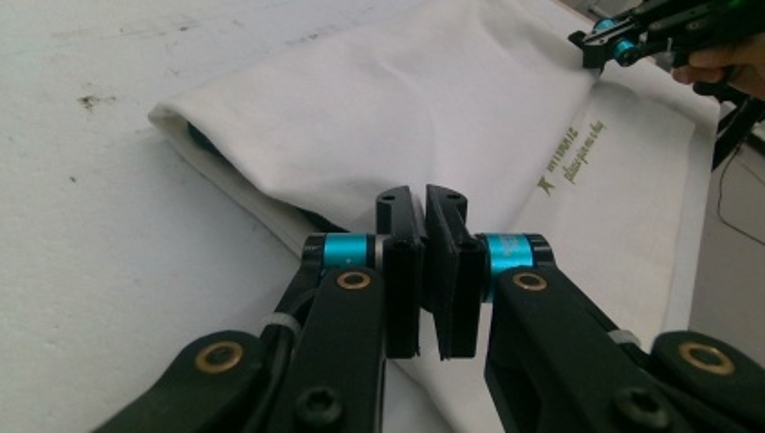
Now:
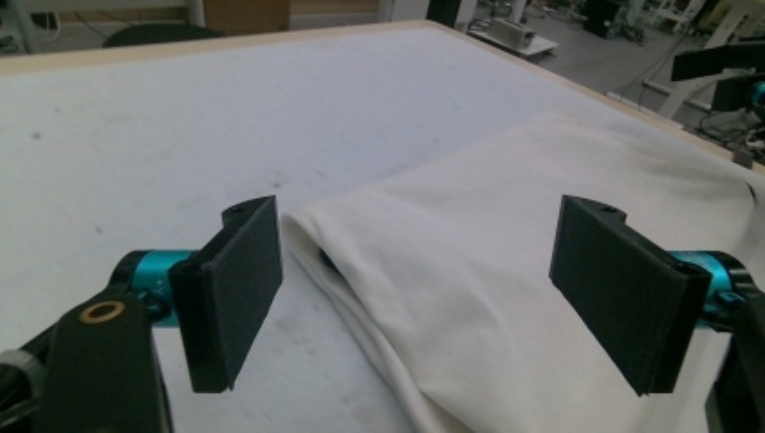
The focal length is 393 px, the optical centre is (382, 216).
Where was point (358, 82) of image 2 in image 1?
out of view
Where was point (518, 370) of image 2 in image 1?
hidden
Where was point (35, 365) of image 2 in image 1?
on the gripper
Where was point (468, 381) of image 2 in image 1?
hidden
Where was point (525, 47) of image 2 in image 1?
out of view
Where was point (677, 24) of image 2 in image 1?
out of view
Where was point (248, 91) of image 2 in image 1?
out of view
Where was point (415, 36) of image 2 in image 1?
out of view
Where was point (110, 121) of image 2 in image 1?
out of view
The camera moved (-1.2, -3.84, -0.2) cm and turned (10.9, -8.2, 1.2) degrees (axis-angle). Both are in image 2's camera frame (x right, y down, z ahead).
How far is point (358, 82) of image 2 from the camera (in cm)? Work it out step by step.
Match in image 1: out of view, so can't triangulate
Estimated depth ≈ 39.0 cm
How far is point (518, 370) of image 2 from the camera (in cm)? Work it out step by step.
Match in image 1: hidden, so can't triangulate
Estimated depth ≈ 17.6 cm
